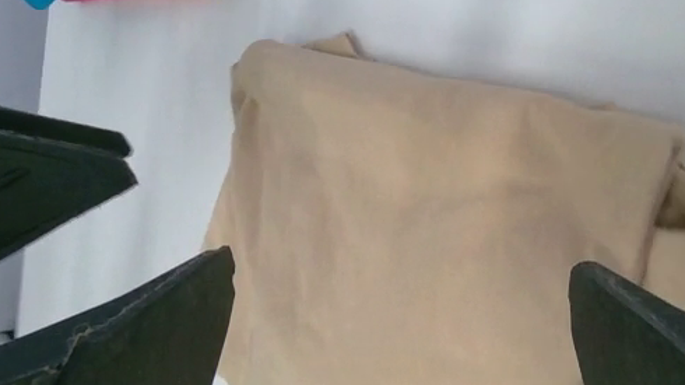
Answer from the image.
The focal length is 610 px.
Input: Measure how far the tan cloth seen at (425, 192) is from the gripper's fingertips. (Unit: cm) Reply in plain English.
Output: The distance separating the tan cloth seen at (425, 192) from the fingertips is 13.2 cm.
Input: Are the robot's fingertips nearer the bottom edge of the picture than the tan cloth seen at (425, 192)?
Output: Yes.
